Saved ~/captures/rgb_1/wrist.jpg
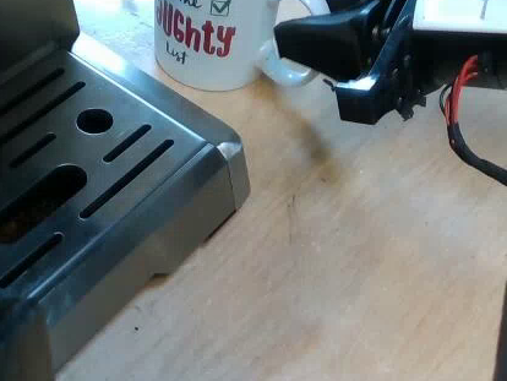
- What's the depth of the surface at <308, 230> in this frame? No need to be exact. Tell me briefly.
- About 43 cm.
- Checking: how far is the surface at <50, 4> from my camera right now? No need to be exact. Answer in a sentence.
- Its depth is about 40 cm.
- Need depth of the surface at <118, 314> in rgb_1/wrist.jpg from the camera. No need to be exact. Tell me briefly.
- About 38 cm from the camera.
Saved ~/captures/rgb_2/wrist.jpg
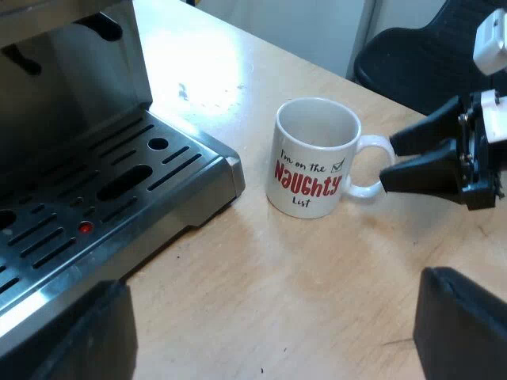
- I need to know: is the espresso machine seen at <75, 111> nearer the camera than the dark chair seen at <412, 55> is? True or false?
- true
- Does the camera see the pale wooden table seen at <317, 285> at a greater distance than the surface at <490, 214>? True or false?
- false
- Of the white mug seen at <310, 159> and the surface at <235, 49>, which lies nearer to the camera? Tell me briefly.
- Closer: the white mug seen at <310, 159>
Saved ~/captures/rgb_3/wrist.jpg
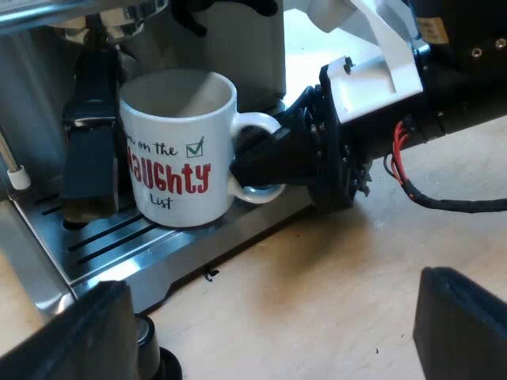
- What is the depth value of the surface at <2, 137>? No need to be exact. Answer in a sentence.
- The surface at <2, 137> sits about 33 cm away.
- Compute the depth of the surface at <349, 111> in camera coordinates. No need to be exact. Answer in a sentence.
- It's 29 cm away.
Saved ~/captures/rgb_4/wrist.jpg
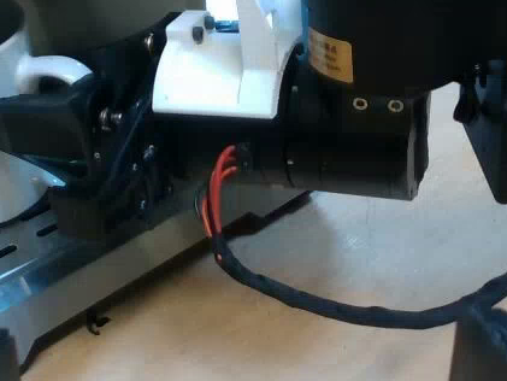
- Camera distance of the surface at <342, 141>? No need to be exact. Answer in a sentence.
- Its depth is about 27 cm.
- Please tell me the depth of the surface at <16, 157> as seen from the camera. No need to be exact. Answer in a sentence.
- The surface at <16, 157> sits about 35 cm away.
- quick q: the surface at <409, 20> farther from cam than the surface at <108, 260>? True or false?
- false
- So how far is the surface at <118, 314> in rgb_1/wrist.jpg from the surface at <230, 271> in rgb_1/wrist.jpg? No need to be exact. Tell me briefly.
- approx 7 cm
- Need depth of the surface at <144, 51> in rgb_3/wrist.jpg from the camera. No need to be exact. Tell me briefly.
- Approximately 39 cm.
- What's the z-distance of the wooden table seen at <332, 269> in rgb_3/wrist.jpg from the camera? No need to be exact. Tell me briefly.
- 42 cm.
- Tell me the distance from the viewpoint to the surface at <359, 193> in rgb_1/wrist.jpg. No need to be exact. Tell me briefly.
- About 46 cm.
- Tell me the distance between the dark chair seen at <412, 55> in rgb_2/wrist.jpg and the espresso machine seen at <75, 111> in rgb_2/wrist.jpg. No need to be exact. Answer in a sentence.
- It's about 91 cm.
